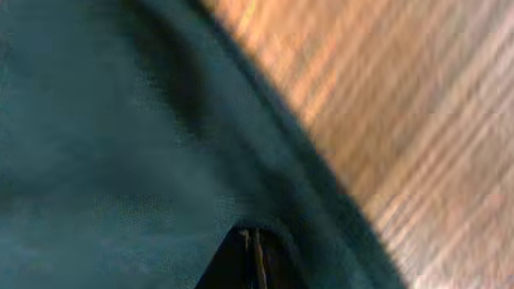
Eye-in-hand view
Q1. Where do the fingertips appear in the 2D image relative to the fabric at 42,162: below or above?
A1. below

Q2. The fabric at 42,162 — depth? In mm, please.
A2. 122 mm

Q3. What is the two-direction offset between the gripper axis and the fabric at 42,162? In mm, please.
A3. 63 mm to the left / 3 mm up

